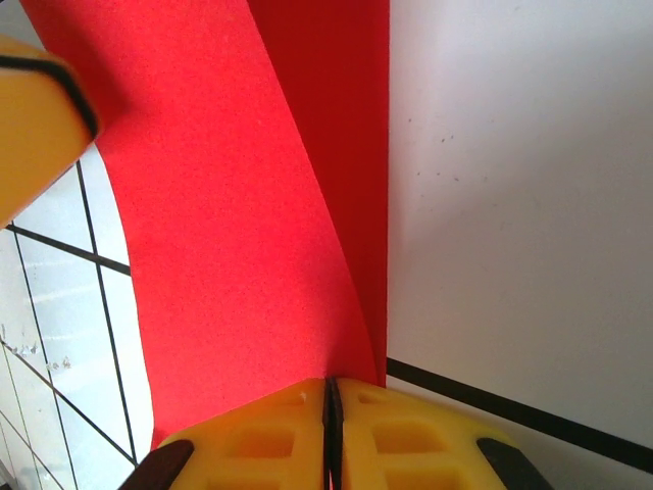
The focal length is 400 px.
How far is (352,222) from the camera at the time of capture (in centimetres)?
7.6

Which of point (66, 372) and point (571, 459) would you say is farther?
point (66, 372)

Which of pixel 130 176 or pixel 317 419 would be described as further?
pixel 130 176

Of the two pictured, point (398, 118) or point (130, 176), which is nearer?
point (398, 118)

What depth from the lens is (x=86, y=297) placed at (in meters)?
0.17

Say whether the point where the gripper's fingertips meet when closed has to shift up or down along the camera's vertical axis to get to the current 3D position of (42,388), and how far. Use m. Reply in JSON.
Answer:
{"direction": "down", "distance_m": 0.057}

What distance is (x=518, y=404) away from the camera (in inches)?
2.62

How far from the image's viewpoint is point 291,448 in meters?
0.07

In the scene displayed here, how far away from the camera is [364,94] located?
0.223 ft

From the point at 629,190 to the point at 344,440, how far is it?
5.4 cm

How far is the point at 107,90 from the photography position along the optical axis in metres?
0.11

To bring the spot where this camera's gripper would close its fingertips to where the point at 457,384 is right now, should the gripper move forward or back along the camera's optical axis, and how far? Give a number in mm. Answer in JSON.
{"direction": "back", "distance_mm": 20}

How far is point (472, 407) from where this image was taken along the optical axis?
0.236 feet

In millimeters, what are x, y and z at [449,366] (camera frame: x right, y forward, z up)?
(22, 73, -21)

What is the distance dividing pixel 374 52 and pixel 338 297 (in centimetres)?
4.6

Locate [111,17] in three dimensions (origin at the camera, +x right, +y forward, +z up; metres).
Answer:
(-0.056, 0.104, 0.060)

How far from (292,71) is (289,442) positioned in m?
0.07

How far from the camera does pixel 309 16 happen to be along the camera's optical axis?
0.07m

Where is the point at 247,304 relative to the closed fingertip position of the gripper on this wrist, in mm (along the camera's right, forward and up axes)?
(-22, 8, 20)

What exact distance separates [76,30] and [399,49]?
0.10 meters

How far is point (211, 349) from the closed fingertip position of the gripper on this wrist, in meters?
0.04

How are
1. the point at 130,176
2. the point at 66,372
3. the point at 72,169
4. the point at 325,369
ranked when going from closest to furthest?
the point at 325,369
the point at 130,176
the point at 72,169
the point at 66,372

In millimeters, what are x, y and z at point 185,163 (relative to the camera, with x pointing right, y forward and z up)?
(-35, 101, 21)

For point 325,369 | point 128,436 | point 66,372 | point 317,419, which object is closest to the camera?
point 317,419

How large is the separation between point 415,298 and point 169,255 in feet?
0.25

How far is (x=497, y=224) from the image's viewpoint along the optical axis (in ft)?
0.20
